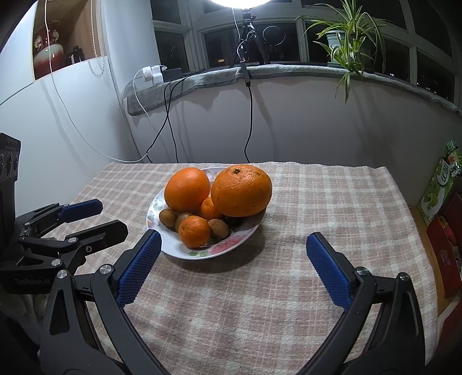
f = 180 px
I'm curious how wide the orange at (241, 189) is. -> Approximately 69 mm.
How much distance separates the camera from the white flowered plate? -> The camera is 205 mm from the white flowered plate.
